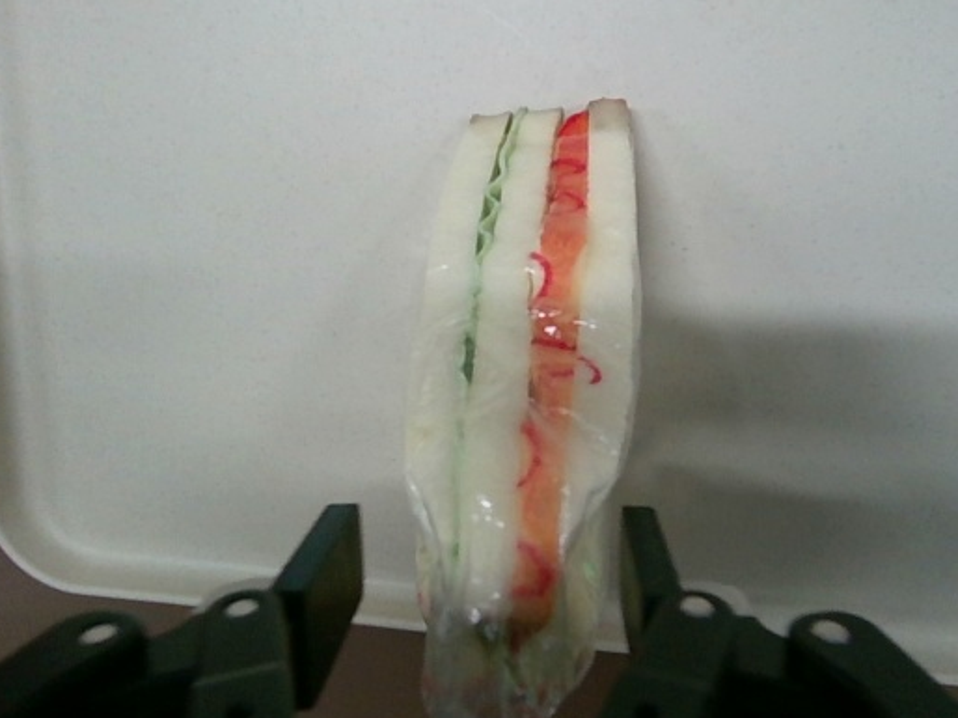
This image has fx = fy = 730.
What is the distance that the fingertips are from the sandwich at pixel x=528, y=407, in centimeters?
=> 3.4
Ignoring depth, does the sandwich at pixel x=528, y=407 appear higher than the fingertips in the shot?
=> yes
